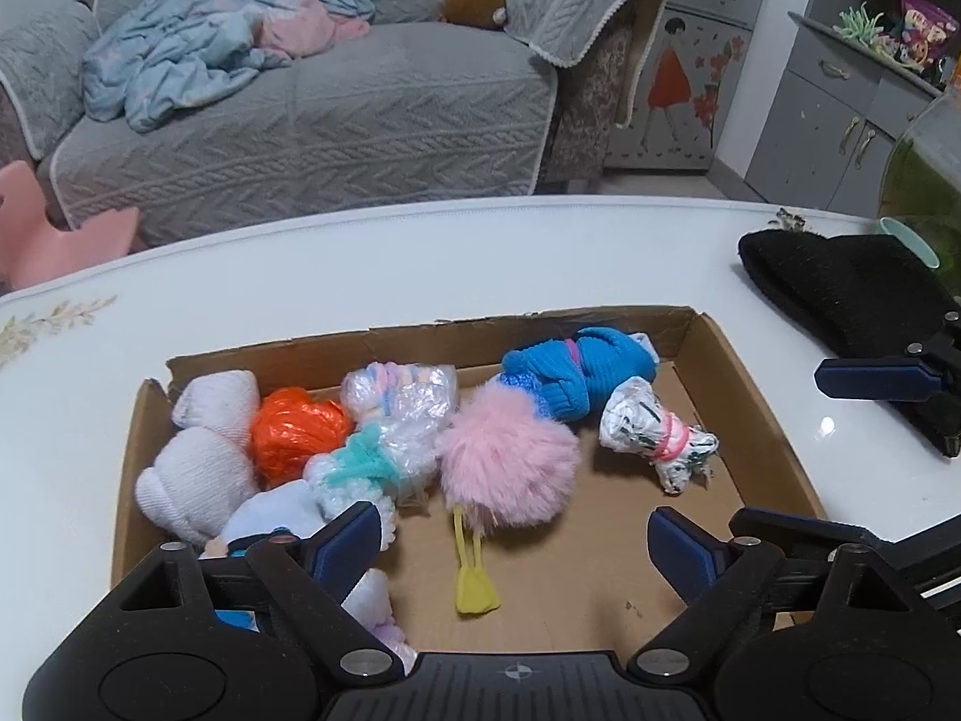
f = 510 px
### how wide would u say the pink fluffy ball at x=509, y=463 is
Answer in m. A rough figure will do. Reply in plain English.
To fit around the pink fluffy ball at x=509, y=463, the fingers should spread 0.06 m.

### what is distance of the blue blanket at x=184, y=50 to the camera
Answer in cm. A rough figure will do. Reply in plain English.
The camera is separated from the blue blanket at x=184, y=50 by 71 cm.

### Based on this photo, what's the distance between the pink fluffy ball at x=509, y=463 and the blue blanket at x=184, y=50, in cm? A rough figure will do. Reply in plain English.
A string stretched from the pink fluffy ball at x=509, y=463 to the blue blanket at x=184, y=50 would measure 117 cm.

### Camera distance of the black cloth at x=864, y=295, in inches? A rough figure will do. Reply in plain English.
In this image, the depth of the black cloth at x=864, y=295 is roughly 13 in.

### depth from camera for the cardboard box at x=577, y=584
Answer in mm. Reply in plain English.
The cardboard box at x=577, y=584 lies at roughly 231 mm from the camera.

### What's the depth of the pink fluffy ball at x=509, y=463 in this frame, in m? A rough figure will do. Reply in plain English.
The distance from the camera to the pink fluffy ball at x=509, y=463 is 0.21 m.

